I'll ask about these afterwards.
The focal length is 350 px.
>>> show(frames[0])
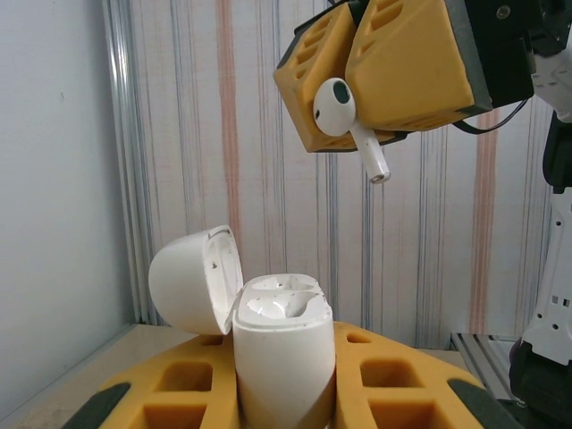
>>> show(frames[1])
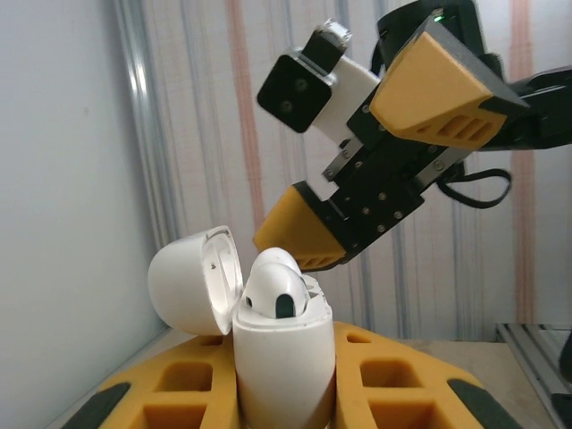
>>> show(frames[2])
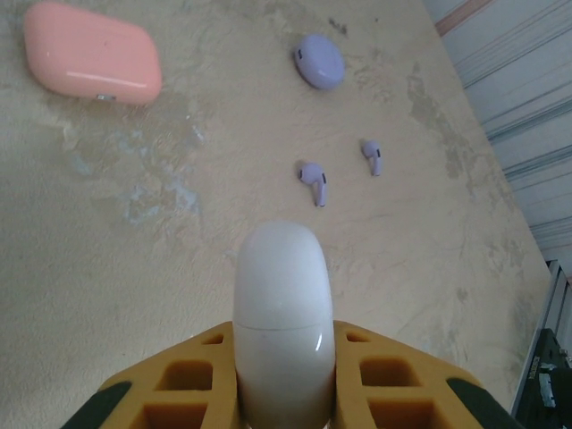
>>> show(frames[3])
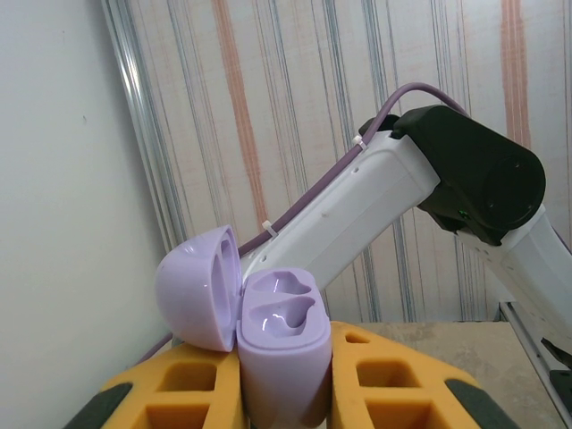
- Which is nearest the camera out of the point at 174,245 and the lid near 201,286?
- The lid near 201,286.
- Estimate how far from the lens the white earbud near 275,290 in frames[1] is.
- 6.9 cm.
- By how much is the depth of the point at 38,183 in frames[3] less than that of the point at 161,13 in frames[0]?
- 11.5 cm.
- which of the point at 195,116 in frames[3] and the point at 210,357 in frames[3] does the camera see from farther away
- The point at 195,116 in frames[3].
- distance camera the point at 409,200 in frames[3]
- 26.4 cm.
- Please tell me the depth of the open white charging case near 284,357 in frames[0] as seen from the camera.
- 6.4 cm.
